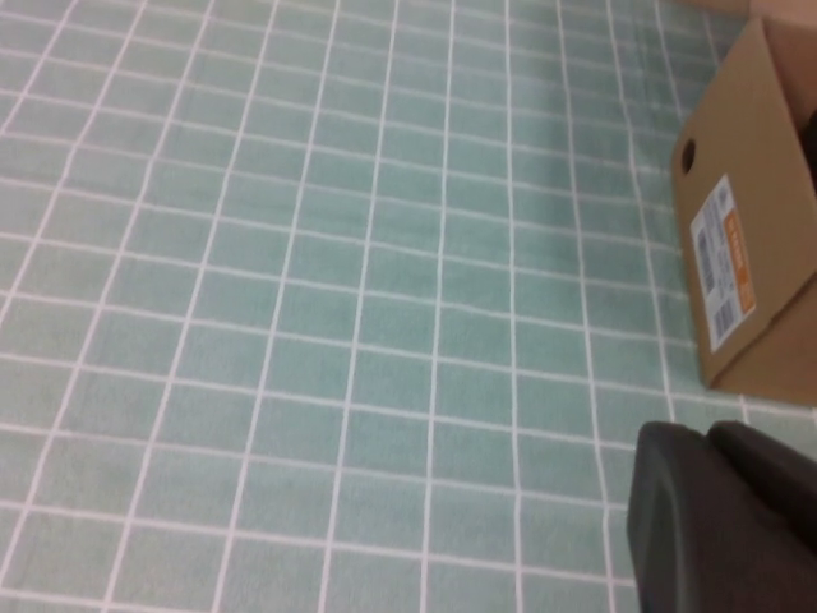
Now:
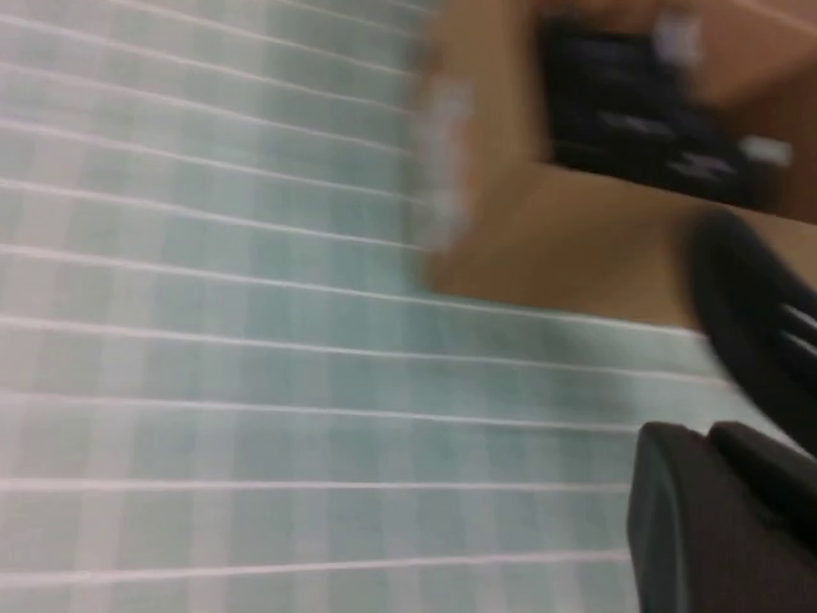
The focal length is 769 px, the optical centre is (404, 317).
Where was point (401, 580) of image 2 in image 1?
out of view
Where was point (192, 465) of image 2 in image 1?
[512, 550]
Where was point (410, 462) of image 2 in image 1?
hidden
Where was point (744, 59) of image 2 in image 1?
out of view
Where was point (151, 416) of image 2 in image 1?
[476, 499]
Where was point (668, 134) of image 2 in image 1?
out of view
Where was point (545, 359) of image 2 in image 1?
out of view
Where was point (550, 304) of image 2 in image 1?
out of view
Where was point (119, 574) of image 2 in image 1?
out of view
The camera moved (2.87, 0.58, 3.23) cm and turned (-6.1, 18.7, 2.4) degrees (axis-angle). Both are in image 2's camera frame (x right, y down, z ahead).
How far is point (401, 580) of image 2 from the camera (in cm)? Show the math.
Same point in image 1: out of view, so can't triangulate
Depth by eye ~ 37.3 cm
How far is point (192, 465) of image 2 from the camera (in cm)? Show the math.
Same point in image 1: (512, 550)
Lens distortion: small
Without the rotation = (512, 550) rotated by (6.1, -18.7, -2.4) degrees = (267, 464)
Disparity in x = 267 - 192 = 75 px
Pixels from centre = 267 - 404 = -137 px
Depth = (focal length * move right - pixels from centre * move ahead) / disparity = (769 * 2.87 - (-137) * 3.23) / 75 = (2207.03 - (-442.51)) / 75 = 2649.54 / 75 = 35.3 cm
